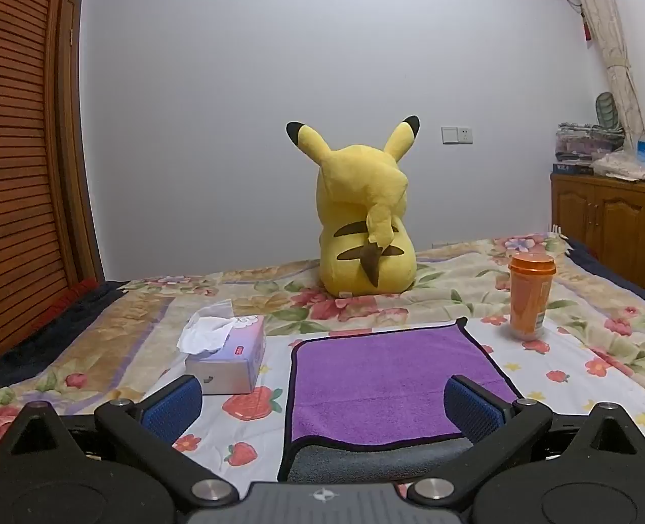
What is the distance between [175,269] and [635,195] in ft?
7.448

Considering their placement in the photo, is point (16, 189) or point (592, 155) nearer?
point (16, 189)

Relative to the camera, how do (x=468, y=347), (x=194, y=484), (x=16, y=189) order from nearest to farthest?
1. (x=194, y=484)
2. (x=468, y=347)
3. (x=16, y=189)

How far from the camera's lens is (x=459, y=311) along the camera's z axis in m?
0.748

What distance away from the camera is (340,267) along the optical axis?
0.865 metres

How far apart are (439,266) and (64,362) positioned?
0.958m

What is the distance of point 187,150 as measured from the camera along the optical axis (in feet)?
5.795

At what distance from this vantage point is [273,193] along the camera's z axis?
1.844 m

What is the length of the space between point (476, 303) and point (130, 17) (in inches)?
84.87

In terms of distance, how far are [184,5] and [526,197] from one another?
2.147 m

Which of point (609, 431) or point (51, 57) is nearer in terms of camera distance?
point (609, 431)

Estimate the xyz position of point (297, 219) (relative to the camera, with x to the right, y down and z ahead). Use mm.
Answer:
(-122, -213, 1878)

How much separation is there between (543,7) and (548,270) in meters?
2.138

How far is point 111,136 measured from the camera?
1716mm

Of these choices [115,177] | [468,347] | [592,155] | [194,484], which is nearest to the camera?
[194,484]

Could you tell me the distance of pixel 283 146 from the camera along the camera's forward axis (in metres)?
1.792

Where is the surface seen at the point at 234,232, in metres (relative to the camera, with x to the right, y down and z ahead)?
(-0.445, -0.152, 1.881)

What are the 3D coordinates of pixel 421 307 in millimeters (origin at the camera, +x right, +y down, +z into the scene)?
(210, 95, 777)

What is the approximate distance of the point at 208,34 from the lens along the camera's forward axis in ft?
5.316

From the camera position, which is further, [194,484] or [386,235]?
[386,235]

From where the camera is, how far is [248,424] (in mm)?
419

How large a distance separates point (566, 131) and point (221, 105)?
1820 millimetres

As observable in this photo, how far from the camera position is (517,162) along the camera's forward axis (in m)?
1.839
